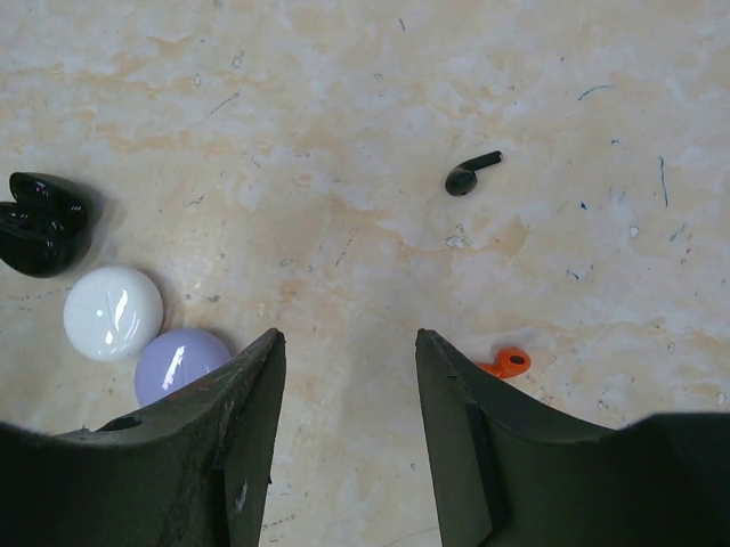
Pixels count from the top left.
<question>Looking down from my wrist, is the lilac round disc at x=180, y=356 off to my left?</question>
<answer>Yep.</answer>
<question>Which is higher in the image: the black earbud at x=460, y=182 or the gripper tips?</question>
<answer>The black earbud at x=460, y=182.</answer>
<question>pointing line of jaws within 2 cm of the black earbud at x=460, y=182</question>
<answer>Nope.</answer>
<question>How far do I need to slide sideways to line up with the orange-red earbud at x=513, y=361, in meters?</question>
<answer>Right: 0.072 m.</answer>
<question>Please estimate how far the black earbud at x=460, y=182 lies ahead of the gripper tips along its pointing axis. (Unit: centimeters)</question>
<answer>9.1 cm.</answer>
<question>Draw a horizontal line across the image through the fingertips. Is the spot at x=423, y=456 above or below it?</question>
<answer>Below.</answer>
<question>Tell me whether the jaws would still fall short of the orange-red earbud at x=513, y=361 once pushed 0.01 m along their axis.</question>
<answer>Yep.</answer>
